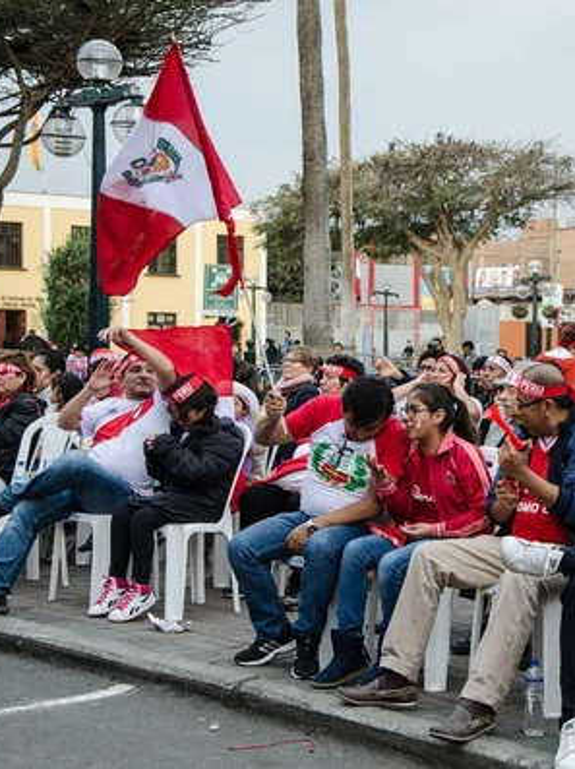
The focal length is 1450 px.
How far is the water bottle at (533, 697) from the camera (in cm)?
591.4
